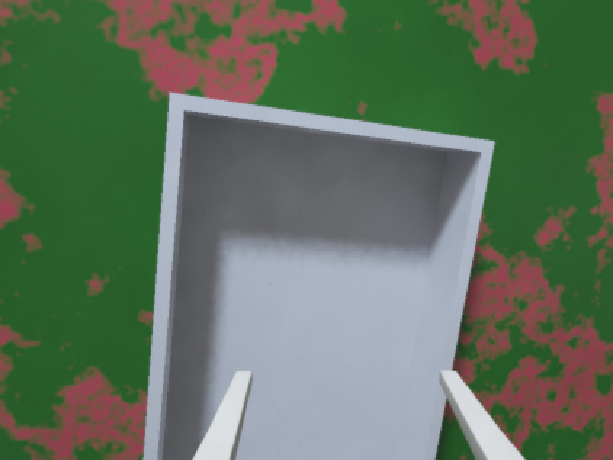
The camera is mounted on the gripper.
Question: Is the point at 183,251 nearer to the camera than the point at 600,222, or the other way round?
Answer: the point at 183,251

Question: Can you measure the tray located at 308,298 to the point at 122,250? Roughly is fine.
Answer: 74 mm

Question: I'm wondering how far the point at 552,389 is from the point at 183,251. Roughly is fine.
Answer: 192 mm

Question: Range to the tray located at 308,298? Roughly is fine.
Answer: 179 mm

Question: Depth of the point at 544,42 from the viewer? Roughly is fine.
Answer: 181 mm

